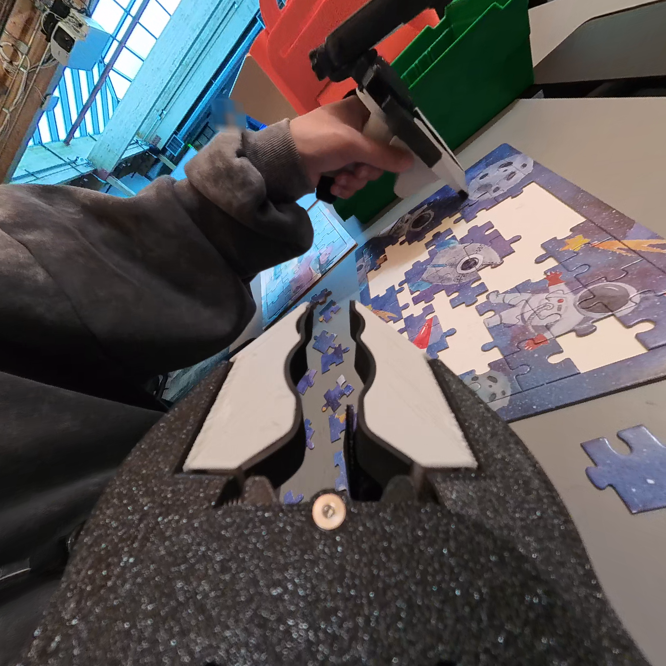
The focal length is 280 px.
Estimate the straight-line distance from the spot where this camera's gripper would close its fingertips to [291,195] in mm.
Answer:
221

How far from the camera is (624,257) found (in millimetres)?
178

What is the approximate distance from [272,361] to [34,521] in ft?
0.894

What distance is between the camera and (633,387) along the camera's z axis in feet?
0.472

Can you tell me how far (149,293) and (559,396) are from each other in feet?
1.301

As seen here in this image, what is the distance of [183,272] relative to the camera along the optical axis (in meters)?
0.347

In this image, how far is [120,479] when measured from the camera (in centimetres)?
6.1

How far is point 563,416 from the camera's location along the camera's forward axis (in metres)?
0.156

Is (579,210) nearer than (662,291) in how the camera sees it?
No

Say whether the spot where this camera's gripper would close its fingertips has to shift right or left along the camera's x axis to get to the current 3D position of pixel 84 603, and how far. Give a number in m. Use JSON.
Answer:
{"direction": "left", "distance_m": 0.038}

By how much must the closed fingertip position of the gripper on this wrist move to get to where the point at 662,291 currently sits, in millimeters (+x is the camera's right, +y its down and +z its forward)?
(186, -8, 5)

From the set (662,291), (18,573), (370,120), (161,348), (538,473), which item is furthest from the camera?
(161,348)

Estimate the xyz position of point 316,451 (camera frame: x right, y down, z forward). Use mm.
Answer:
(-15, 111, 262)

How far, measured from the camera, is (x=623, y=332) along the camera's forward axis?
0.158 m

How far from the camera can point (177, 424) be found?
0.072 metres

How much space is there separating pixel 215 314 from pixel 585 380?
37.9cm

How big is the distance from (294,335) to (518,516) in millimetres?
80

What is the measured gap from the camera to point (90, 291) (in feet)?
0.965

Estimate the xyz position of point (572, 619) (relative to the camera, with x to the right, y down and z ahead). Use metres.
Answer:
(0.034, 0.041, 0.040)

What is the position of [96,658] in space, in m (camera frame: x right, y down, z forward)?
(-0.031, 0.043, 0.037)

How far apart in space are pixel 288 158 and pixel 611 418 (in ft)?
1.060

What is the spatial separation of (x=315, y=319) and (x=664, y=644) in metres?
0.349

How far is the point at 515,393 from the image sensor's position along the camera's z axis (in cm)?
17.8

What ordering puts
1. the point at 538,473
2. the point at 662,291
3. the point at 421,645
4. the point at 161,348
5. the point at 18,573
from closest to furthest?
the point at 421,645 < the point at 538,473 < the point at 662,291 < the point at 18,573 < the point at 161,348

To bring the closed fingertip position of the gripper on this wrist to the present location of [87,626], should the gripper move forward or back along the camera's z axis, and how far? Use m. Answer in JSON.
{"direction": "back", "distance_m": 0.113}

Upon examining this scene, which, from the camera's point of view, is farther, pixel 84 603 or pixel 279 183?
pixel 279 183

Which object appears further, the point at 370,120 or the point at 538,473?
the point at 370,120
